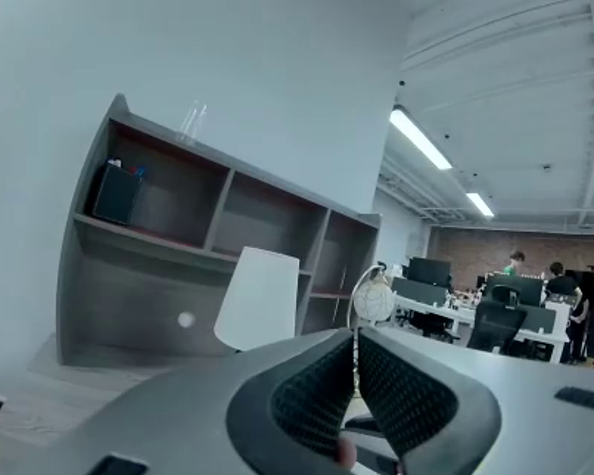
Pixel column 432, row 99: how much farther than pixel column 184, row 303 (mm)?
Pixel column 432, row 99 is 1106 mm farther back.
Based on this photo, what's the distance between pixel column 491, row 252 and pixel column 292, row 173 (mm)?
About 5341 mm.
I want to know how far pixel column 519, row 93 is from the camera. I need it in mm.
1104 mm or so.
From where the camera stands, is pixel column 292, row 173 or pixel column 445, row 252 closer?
Pixel column 292, row 173 sits closer.
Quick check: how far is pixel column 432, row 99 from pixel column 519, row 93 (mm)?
The distance is about 862 mm.
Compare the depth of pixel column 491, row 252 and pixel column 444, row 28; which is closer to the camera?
Should be pixel column 444, row 28.
